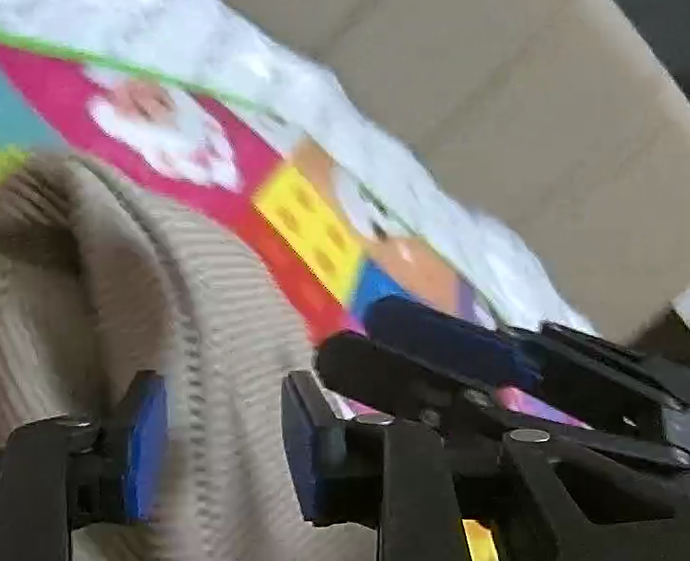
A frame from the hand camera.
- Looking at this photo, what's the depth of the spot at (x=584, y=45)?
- 85.1 cm
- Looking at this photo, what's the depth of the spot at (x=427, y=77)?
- 85.1 cm
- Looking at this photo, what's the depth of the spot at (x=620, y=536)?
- 7.4 cm
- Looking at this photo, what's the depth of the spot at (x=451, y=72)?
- 85.1 cm
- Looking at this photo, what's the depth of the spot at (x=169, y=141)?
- 45.2 cm
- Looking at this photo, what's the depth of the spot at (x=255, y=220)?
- 47.3 cm
